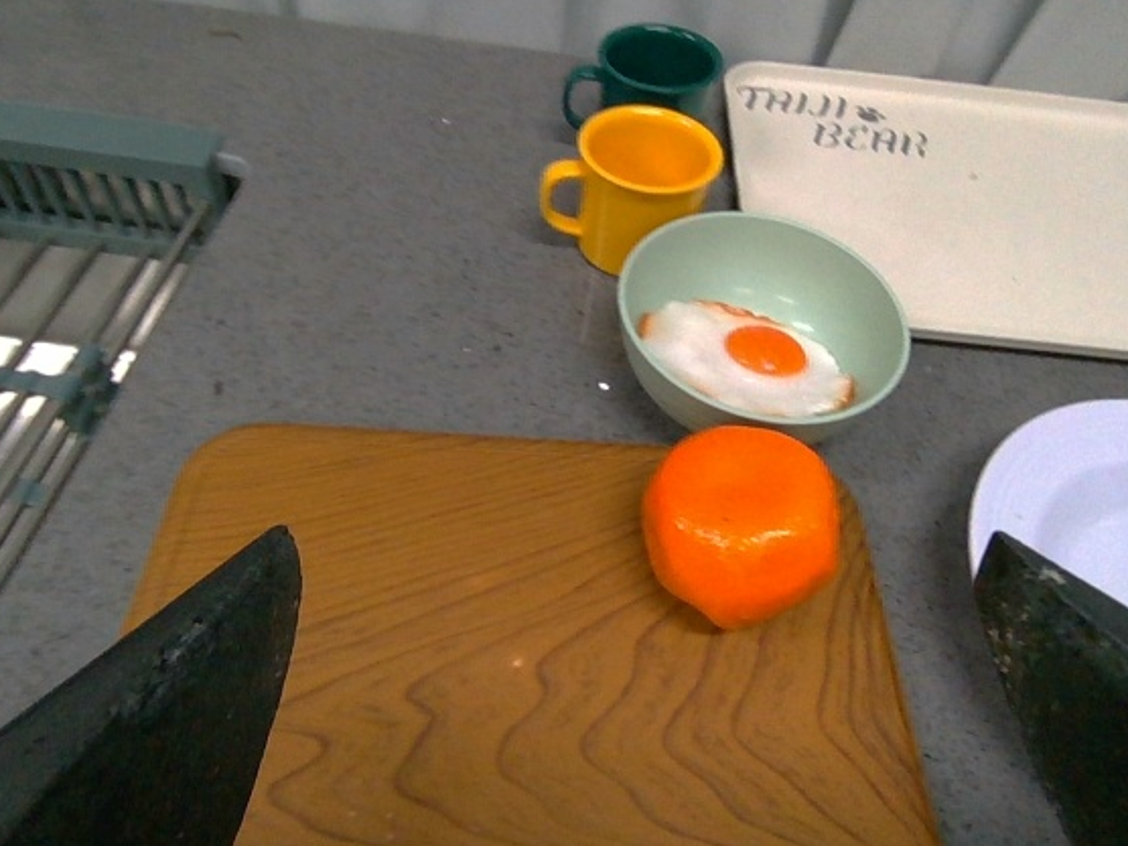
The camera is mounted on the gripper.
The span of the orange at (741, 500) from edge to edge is 2.8 in.
